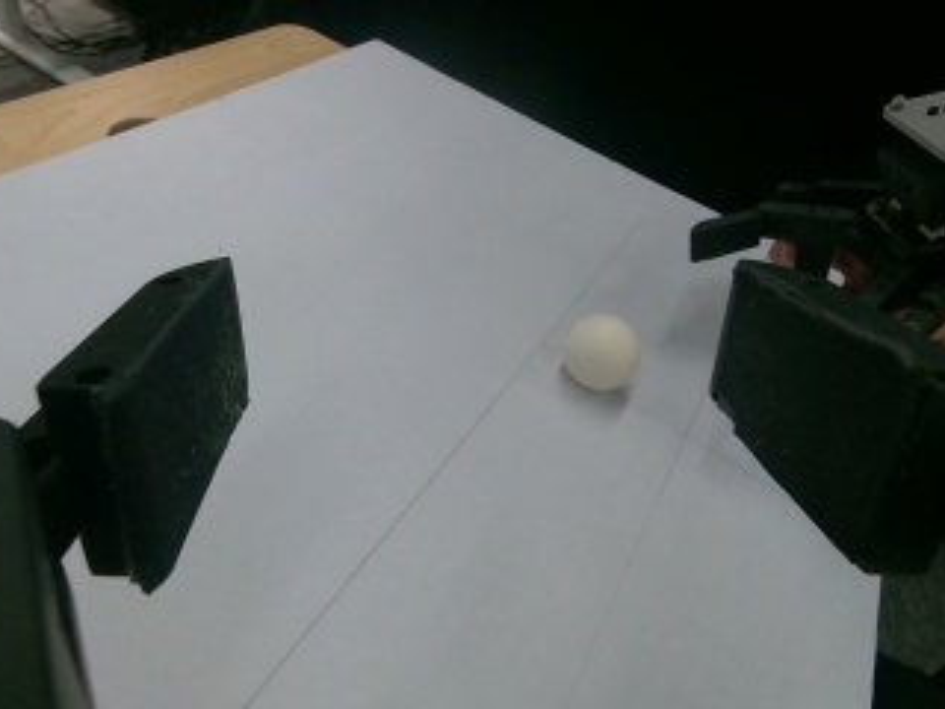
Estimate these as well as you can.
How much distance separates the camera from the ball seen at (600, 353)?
32.6cm.
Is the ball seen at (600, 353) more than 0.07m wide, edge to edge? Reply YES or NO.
NO.
